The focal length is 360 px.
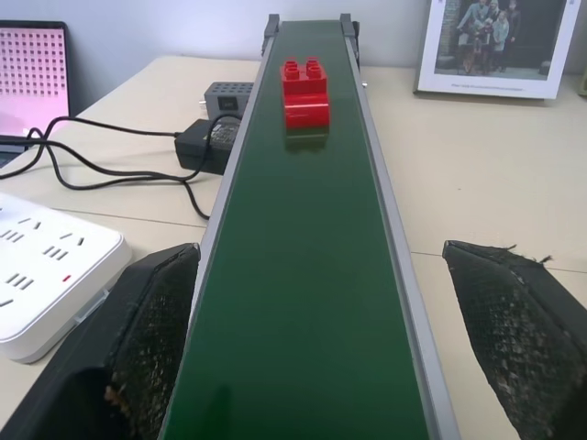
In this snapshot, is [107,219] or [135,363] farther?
[107,219]

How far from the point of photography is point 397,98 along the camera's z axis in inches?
19.38

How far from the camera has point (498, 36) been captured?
44.6cm

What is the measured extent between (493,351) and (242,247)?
0.12 meters

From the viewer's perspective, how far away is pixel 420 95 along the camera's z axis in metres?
0.49

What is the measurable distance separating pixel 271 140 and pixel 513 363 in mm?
220

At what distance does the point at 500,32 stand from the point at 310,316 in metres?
0.48

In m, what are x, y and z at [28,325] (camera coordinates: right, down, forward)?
(-0.138, 0.055, 0.186)

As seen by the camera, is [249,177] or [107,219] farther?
[107,219]

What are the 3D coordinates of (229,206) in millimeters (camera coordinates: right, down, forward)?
(-36, -8, 205)

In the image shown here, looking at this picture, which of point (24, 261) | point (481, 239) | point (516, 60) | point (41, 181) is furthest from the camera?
point (516, 60)

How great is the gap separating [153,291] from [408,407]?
0.306 feet

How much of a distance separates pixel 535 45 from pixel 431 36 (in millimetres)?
123

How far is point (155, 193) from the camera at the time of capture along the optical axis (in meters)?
0.33

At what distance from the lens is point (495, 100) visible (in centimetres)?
47.2

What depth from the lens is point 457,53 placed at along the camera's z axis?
1.511 feet

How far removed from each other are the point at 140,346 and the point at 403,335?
0.338 feet

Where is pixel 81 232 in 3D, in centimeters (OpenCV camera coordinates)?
(-14.3, 0.7, 24.2)

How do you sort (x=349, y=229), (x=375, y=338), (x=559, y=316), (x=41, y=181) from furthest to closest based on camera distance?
1. (x=41, y=181)
2. (x=349, y=229)
3. (x=375, y=338)
4. (x=559, y=316)

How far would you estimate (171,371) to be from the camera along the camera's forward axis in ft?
0.25

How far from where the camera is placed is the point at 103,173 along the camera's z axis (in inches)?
13.61

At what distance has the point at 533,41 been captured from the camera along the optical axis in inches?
17.27
